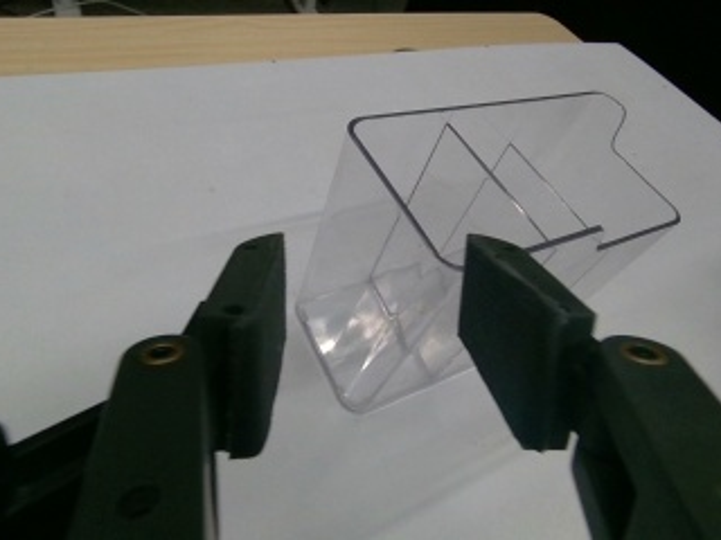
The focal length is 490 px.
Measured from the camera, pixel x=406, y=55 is 15.3 inches away.
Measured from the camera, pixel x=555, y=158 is 8.8 inches away.
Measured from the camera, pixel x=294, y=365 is 8.2 inches away.
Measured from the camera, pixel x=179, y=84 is 11.7 inches away.
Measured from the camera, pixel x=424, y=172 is 7.2 inches away.
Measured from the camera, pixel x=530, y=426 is 3.3 inches away.
